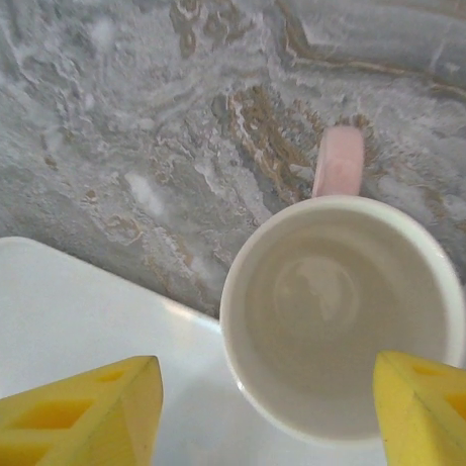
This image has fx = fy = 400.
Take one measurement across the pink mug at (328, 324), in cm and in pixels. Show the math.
Physical span ≈ 8.1 cm
Edge pixels: (247, 397), (429, 234)
Apparent span = √((429 − 247)² + (397 − 234)²) = 244 px
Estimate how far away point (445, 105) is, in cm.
24.1
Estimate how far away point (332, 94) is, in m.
0.245
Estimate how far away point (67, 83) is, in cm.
25.2
